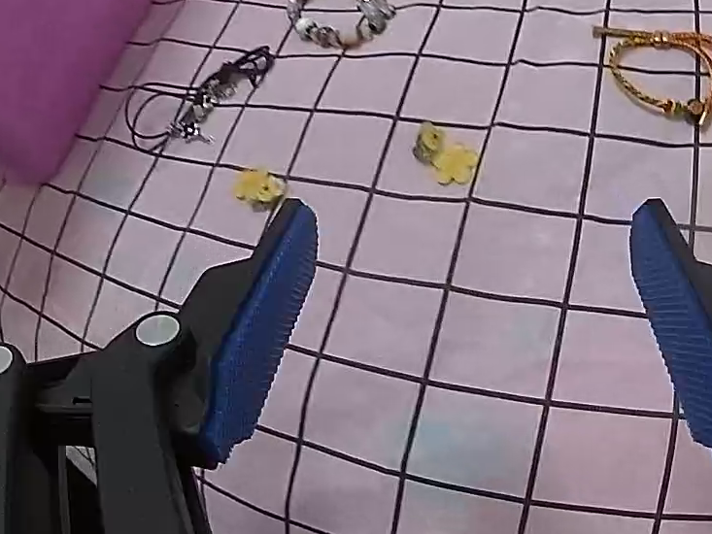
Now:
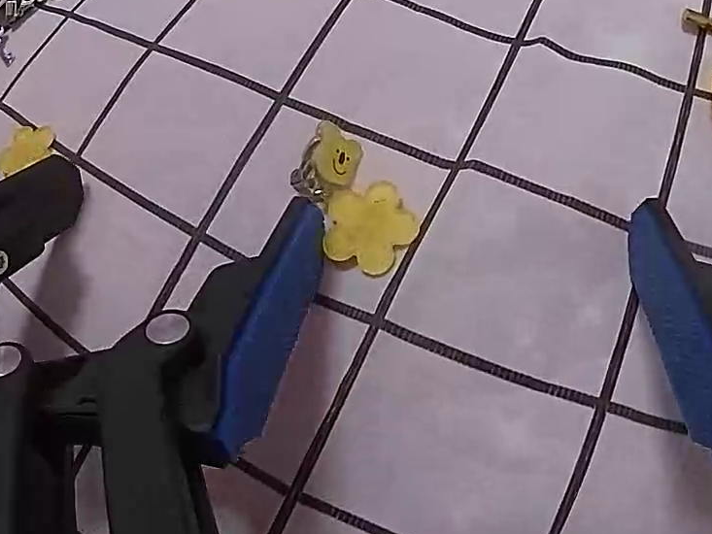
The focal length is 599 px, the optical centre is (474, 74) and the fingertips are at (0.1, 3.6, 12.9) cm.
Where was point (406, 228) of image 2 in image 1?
[473, 159]
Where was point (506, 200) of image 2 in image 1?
[518, 136]
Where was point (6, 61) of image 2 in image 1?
[206, 141]
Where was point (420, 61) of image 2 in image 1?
[462, 85]
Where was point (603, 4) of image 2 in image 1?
[551, 34]
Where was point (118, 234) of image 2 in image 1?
[326, 203]
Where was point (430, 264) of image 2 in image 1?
[487, 171]
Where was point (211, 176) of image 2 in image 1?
[370, 162]
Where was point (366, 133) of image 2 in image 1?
[443, 124]
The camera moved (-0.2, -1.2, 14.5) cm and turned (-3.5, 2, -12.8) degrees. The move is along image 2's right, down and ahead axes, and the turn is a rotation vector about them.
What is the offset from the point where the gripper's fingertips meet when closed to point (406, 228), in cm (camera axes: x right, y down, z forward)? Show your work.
In image 1: (473, 159)
Lens distortion: small
Corrected for the turn = (473, 159) rotated by (3.5, -2, 12.8) degrees = (438, 118)
Shift in y = 118 - 228 = -110 px
Pixels from centre = 118 - 74 = 44 px
Depth = (focal length × move down - pixels from centre × move ahead) / shift = (599 × (-1.2) - 44 × 14.5) / (-110) = (-718.8 - 638) / (-110) = -1356.8 / (-110) = 12.3 cm
Right of the camera = (x - centre x) × depth / focal length = (406 - 474) × 12.3 / 599 = -1.4 cm
Down from the camera = (y - centre y) × depth / focal length = (228 - 74) × 12.3 / 599 = 3.2 cm
From the fingertips = (right, down, depth) - fingertips = (-1.4, 3.2, 12.3) - (0.1, 3.6, 12.9) = (-1.5, -0.4, -0.6) cm
Between the fingers? yes
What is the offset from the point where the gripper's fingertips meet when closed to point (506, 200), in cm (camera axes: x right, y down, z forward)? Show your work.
In image 1: (518, 136)
Lens distortion: small
Corrected for the turn = (518, 136) rotated by (3.5, -2, 12.8) degrees = (486, 105)
Shift in y = 105 - 200 = -95 px
Pixels from centre = 105 - 74 = 31 px
Depth = (focal length × move down - pixels from centre × move ahead) / shift = (599 × (-1.2) - 31 × 14.5) / (-95) = (-718.8 - 449.5) / (-95) = -1168.3 / (-95) = 12.3 cm
Right of the camera = (x - centre x) × depth / focal length = (506 - 474) × 12.3 / 599 = 0.7 cm
Down from the camera = (y - centre y) × depth / focal length = (200 - 74) × 12.3 / 599 = 2.6 cm
From the fingertips = (right, down, depth) - fingertips = (0.7, 2.6, 12.3) - (0.1, 3.6, 12.9) = (0.6, -1.0, -0.6) cm
Between the fingers? maybe
